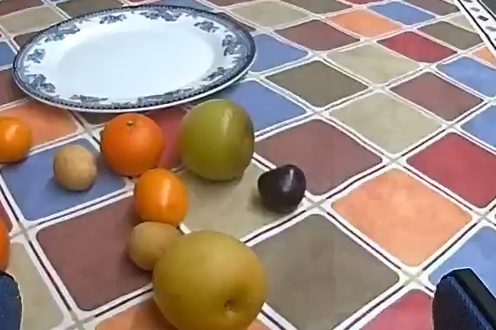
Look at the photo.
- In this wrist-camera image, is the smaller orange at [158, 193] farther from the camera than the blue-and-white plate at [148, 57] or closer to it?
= closer
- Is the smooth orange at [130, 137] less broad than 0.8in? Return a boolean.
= False
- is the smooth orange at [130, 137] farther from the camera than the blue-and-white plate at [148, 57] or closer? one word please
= closer
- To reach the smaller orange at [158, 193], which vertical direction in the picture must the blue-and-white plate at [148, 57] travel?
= down
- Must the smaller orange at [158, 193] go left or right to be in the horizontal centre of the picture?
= right
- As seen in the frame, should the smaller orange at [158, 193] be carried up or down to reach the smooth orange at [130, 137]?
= up
